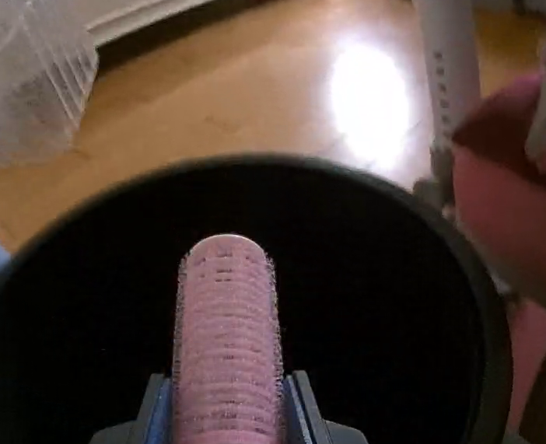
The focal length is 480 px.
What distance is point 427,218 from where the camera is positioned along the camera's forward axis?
254mm

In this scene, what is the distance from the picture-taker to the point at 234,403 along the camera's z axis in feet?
0.347

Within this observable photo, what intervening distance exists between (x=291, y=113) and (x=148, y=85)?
56.5 cm

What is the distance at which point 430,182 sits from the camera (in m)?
0.562

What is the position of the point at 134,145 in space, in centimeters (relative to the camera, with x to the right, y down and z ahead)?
(-37.1, -21.2, 125.7)

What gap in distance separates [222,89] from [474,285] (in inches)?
53.39

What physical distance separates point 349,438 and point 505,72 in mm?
1682

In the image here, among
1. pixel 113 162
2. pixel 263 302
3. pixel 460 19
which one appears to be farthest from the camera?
pixel 113 162

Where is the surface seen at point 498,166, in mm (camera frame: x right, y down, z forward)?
(189, -50, 371)

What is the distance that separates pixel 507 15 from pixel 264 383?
244.9 centimetres

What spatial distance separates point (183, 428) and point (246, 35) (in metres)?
1.940

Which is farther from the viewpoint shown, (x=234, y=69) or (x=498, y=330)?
(x=234, y=69)

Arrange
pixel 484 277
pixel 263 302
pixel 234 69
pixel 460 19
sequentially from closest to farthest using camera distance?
pixel 263 302, pixel 484 277, pixel 460 19, pixel 234 69

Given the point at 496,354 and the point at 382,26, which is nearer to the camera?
the point at 496,354

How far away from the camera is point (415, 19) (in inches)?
75.71

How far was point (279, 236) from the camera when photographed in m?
0.331

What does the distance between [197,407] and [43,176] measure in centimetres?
126.1

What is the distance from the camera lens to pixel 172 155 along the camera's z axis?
1191 millimetres

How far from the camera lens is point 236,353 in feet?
0.381

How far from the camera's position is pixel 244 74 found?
60.85 inches

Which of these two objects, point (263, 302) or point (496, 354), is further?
point (496, 354)

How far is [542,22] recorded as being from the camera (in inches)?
76.09

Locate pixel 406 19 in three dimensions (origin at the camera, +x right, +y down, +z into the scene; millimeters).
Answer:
(594, -894, 1923)
